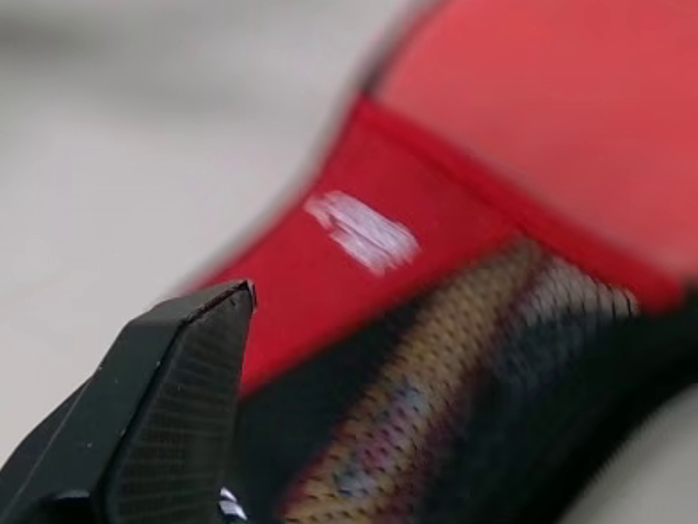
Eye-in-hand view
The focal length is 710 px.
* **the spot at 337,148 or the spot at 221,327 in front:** The spot at 221,327
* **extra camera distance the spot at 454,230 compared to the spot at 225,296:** 78 mm
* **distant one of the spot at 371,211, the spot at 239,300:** The spot at 371,211
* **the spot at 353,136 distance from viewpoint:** 196 mm
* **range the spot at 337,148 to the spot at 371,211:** 24 mm
